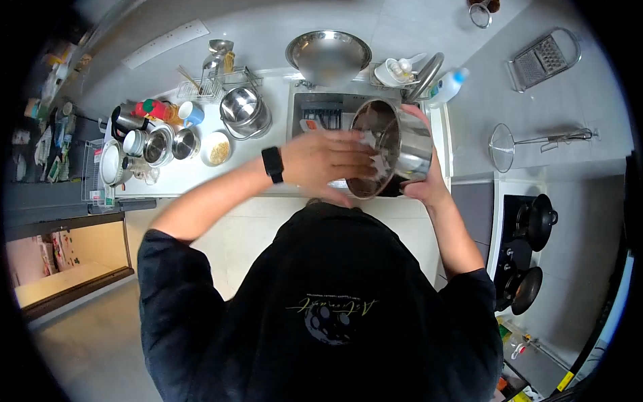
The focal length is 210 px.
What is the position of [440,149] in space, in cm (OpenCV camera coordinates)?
(52.3, -22.7, 79.1)

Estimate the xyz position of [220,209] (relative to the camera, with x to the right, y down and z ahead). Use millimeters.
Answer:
(-159, 14, 299)

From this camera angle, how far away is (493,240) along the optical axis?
0.805 m

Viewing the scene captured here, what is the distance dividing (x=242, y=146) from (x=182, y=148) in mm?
276

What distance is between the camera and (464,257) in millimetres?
314

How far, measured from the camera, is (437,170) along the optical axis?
26.9 centimetres

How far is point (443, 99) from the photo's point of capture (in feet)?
2.233

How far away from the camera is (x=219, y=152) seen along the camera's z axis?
75.3cm

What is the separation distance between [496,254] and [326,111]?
1.164 meters

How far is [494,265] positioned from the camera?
788mm

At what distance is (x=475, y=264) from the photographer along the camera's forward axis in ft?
1.016

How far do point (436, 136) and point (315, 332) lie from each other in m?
0.899

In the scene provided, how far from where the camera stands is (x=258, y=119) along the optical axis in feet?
2.268

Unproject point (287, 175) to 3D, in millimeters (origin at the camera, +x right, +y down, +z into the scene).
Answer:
(-52, -39, 316)

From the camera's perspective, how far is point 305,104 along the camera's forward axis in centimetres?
85.8

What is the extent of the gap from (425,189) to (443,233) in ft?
0.500
